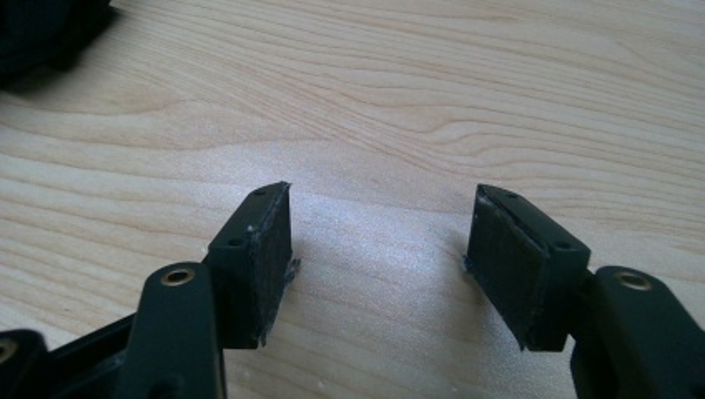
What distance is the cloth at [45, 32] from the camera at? The camera is 12.9 cm from the cloth at [45, 32].
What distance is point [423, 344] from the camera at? The camera is 9.5 cm from point [423, 344].
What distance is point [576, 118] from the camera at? The camera is 13.4 cm from point [576, 118].
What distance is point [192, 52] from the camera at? The camera is 15.2 cm from point [192, 52].
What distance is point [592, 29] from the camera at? The camera is 16.0 cm from point [592, 29].
